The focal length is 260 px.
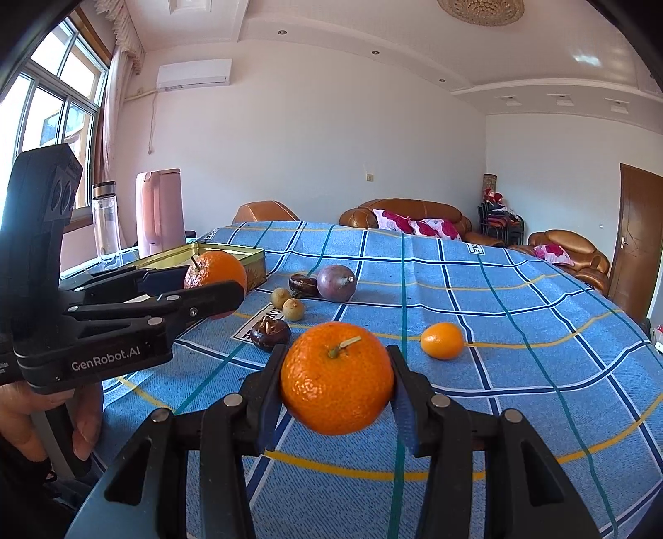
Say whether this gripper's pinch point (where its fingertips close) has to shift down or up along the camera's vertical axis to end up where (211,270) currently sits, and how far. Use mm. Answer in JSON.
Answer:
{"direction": "up", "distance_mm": 46}

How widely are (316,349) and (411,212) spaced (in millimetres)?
3131

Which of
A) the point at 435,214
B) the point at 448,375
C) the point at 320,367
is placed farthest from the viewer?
the point at 435,214

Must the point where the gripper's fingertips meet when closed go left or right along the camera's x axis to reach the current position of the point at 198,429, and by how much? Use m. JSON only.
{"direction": "left", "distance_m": 0.043}

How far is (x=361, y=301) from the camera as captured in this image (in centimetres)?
34.2

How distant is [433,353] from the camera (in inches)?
8.49

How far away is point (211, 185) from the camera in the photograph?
7.252 ft

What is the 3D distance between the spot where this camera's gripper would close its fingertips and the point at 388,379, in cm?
4.6

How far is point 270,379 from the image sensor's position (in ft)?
0.278

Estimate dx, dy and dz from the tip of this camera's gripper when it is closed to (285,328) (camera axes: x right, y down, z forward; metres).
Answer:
(-0.048, 0.004, 0.107)

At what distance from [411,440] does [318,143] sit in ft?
9.620

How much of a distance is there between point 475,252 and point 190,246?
0.570 m

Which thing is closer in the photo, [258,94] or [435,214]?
[258,94]

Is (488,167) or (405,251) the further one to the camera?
(488,167)

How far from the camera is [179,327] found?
106 millimetres

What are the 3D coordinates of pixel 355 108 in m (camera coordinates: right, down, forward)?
(0.253, -2.117, 2.495)

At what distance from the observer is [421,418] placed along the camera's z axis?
0.066 m

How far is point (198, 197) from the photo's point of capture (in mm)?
2194

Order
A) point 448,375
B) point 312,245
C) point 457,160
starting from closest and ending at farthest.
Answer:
point 448,375 → point 312,245 → point 457,160

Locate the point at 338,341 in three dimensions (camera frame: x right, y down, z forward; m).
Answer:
(0.002, 0.021, 0.092)

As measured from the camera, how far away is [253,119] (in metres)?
2.124

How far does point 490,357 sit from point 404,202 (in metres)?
3.031

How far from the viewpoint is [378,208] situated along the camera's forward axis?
9.170 feet

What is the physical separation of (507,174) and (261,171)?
12.682 feet

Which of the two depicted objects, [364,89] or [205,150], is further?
[364,89]

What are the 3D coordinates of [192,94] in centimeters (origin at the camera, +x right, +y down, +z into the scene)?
(-144.2, -194.1, 172.7)

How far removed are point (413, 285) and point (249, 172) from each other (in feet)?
8.103
